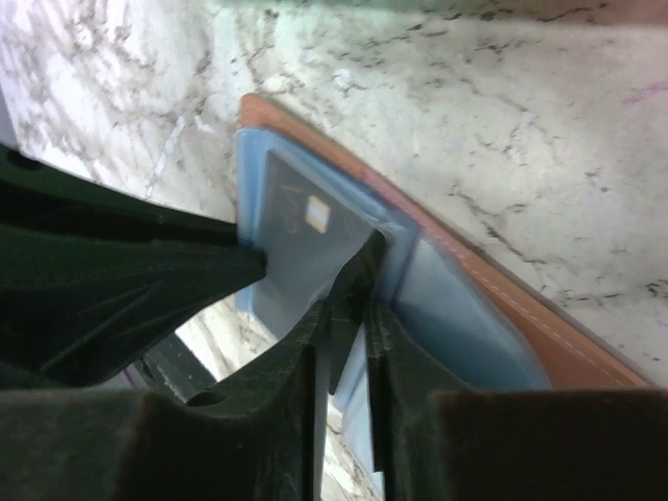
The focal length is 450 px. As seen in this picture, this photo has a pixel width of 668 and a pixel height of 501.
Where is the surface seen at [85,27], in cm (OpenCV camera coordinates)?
(-14.9, -13.4, 28.4)

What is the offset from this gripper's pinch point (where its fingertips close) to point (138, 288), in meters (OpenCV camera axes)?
(-0.070, -0.007, 0.006)

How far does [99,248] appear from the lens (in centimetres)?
14.1

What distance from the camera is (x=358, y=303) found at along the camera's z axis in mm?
146

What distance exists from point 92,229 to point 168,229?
2.3cm

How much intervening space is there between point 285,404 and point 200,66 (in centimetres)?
16.8

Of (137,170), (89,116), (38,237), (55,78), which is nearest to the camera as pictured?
(38,237)

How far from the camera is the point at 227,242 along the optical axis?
182 mm

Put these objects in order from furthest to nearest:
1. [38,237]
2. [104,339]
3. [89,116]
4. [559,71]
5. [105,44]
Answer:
[89,116], [105,44], [104,339], [38,237], [559,71]

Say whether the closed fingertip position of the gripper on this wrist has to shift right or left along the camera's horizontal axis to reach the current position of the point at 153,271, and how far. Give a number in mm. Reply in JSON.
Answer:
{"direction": "left", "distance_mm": 63}

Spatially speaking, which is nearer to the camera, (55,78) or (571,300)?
(571,300)

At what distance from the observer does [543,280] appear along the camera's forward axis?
0.10 m

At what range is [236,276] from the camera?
17.2 centimetres

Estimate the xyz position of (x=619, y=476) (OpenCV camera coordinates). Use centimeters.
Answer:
(1.9, 1.5, 2.8)

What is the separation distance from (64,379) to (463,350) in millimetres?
133

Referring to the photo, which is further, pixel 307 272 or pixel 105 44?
pixel 105 44

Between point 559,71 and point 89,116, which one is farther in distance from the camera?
point 89,116

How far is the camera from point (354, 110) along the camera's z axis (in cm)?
13.5

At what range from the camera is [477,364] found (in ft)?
0.40

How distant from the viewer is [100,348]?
16.5cm

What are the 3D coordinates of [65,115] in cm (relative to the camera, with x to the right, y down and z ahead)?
(-21.9, -11.0, 38.6)

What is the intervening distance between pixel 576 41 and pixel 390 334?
0.242ft

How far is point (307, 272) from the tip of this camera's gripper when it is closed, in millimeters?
25

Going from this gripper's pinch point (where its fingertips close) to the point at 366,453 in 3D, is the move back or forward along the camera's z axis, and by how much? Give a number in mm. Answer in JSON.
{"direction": "forward", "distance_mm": 38}

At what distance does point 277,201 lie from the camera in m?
0.17

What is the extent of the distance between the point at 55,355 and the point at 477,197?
13.9 centimetres
